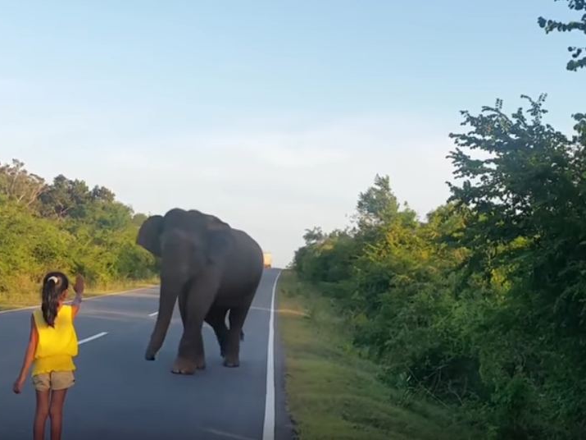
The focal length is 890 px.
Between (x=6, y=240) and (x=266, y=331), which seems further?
(x=6, y=240)

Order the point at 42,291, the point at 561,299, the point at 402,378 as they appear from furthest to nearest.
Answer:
the point at 402,378, the point at 561,299, the point at 42,291

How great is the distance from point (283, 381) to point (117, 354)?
3.77 meters

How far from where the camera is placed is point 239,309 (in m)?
16.2

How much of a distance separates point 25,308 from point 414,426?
1950cm

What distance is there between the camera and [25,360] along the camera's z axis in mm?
7129

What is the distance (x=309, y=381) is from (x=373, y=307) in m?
18.4

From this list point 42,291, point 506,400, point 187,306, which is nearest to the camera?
point 42,291

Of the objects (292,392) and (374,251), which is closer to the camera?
(292,392)

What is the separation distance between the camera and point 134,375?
13.2 meters

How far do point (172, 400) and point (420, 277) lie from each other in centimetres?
1812

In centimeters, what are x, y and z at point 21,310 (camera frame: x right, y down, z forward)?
(-808, 270, 2667)

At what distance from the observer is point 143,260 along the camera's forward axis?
6218 centimetres

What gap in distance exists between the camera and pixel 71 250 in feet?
145

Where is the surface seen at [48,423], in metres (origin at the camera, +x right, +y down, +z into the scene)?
(-2.46, 2.05, 9.00)

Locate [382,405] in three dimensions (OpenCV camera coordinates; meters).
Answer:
(1.25, 2.58, 12.33)

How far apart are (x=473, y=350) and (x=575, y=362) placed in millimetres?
5720

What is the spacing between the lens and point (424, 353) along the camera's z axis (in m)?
17.6

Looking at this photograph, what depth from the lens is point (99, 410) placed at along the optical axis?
33.3 feet

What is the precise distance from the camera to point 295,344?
20.8 m

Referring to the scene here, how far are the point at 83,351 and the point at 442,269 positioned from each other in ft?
44.0

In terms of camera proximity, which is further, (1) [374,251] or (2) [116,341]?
(1) [374,251]

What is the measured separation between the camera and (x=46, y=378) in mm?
7096
